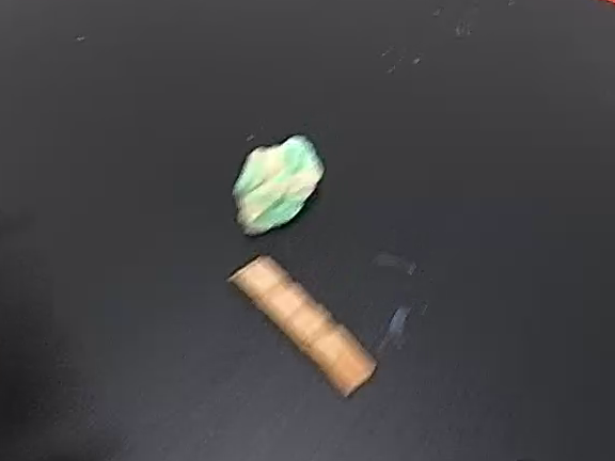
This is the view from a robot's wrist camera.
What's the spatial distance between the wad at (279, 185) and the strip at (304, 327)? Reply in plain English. The distance of the wad from the strip is about 5.5 centimeters.
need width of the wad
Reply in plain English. For the wad, the width is 3.6 centimeters.
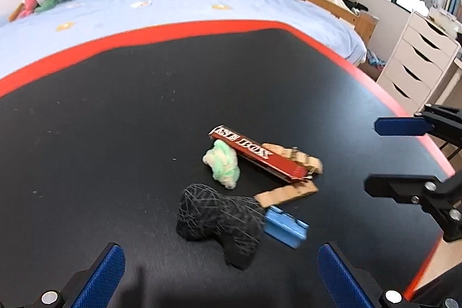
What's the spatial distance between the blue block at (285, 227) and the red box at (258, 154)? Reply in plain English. The distance of the blue block from the red box is about 6.2 centimeters.
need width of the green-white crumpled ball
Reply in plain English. For the green-white crumpled ball, the width is 3.2 centimeters.
